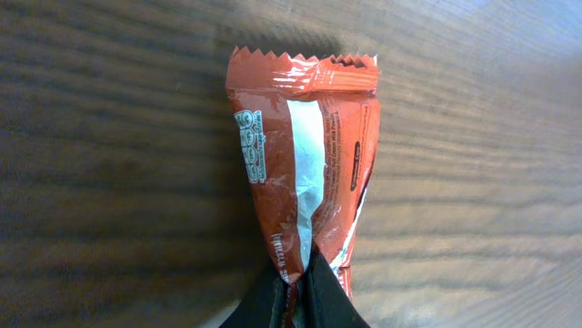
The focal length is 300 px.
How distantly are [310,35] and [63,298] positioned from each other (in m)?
0.109

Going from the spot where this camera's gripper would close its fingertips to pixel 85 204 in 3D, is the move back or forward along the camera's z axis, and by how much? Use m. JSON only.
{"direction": "back", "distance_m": 0.021}

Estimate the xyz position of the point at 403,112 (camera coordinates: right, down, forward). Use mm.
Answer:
(51, -24, 137)

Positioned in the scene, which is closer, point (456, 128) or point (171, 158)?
point (171, 158)

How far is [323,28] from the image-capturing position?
0.113 metres

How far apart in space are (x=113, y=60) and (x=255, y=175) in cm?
4.8

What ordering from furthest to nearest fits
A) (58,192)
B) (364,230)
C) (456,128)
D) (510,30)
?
(510,30) > (456,128) > (364,230) > (58,192)

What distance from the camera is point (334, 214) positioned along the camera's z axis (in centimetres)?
9.0

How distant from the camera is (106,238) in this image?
0.251 feet

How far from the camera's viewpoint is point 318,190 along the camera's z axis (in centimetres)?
8.5

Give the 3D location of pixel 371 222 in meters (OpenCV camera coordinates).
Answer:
(0.033, 0.025, 0.126)

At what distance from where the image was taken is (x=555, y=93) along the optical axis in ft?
0.764

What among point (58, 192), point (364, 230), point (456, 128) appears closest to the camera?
point (58, 192)

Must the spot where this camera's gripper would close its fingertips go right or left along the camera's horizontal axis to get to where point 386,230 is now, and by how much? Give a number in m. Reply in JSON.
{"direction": "right", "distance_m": 0.042}

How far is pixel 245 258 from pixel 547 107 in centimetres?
25.9

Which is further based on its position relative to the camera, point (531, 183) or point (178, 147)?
point (531, 183)

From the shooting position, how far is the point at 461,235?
0.530 feet

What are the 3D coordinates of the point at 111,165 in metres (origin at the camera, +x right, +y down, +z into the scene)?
(-0.048, 0.000, 0.077)

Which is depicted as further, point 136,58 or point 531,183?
point 531,183

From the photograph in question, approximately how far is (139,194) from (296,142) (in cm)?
4.5

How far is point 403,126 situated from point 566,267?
0.756ft

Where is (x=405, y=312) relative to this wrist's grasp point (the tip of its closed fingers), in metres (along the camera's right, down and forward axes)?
(0.053, 0.036, 0.042)

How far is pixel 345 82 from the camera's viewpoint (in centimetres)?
9.6

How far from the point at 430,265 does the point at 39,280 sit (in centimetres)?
15.3

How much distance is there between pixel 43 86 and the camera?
0.070 metres

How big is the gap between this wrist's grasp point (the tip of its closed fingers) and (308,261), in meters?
0.019

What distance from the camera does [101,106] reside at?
76mm
